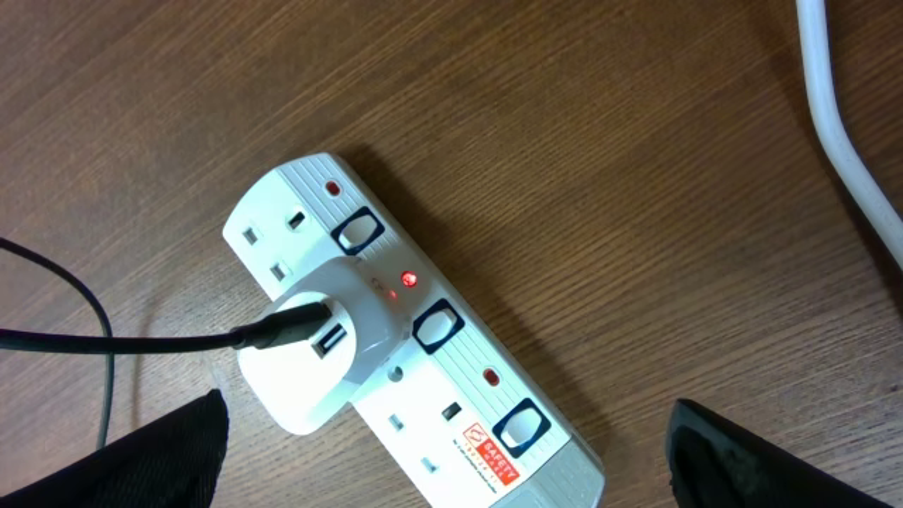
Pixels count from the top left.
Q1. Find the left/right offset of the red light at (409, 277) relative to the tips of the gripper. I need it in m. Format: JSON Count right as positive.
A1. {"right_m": -0.017}

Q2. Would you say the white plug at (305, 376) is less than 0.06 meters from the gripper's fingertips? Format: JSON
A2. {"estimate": false}

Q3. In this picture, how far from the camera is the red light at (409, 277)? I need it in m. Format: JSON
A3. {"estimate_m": 0.200}

